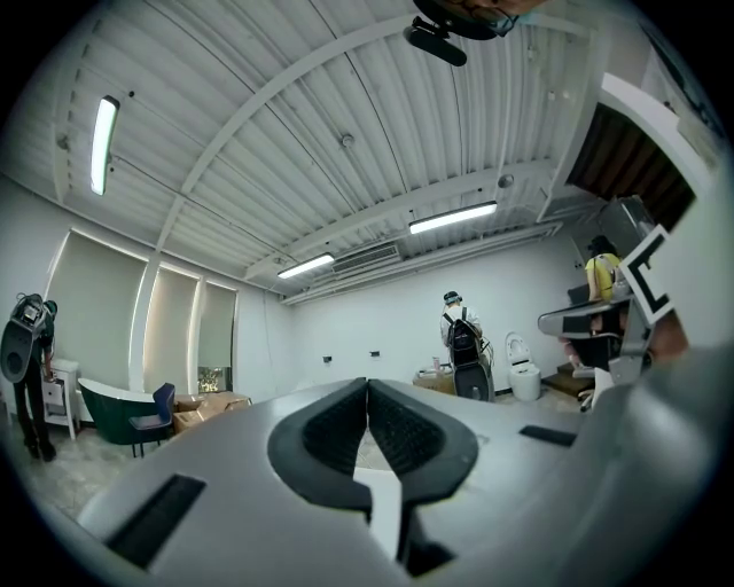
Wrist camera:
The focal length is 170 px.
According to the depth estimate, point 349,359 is 3.69 meters from the camera.
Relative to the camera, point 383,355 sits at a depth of 3.39 meters.
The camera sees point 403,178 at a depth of 1.83 meters.
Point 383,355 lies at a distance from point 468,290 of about 2.10 meters.
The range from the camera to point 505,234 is 2.53 meters.
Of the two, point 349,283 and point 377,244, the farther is point 349,283.
